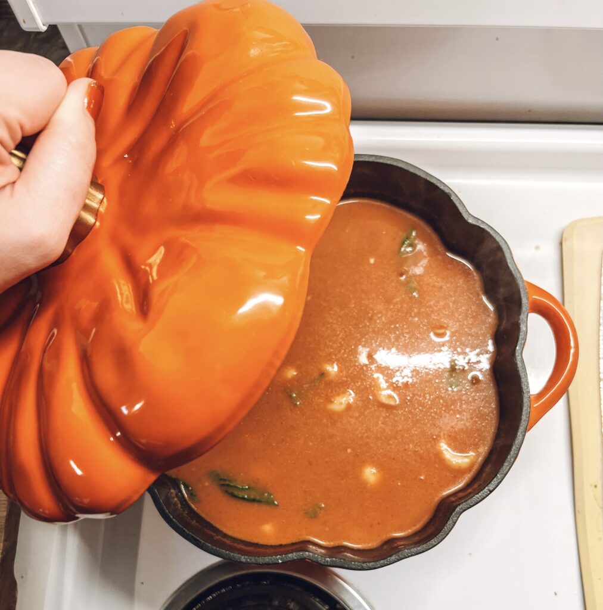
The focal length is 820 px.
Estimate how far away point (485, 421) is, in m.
0.531
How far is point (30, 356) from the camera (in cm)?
37.6
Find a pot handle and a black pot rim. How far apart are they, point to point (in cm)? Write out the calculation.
Pot handle: at (560, 346), depth ≈ 50.1 cm
Black pot rim: at (465, 502), depth ≈ 47.0 cm
Difference across the image ≈ 10.9 cm
Depth difference = 50.1 - 47.0 = 3.1 cm
Total distance = √(difference across the image² + depth difference²) = √(10.9² + 3.1²) = 11.3 cm
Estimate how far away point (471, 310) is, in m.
0.547
